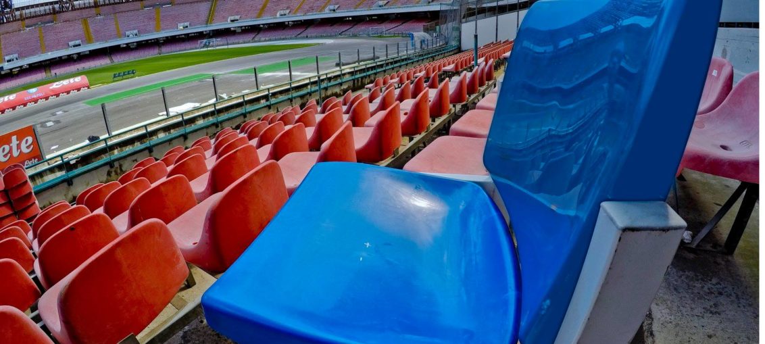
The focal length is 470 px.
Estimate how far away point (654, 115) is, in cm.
119.1
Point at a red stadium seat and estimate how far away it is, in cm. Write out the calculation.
Position in the image: (230, 219)
Edges: (184, 256), (282, 176)
Apparent size = √((282 − 184)² + (256 − 176)²) = 127 px
True size ≈ 42.0 cm
Depth = focal length × true size / apparent size = 470 × 42.0 / 127 = 155.4 cm
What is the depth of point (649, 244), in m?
1.194
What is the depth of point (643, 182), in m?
1.198
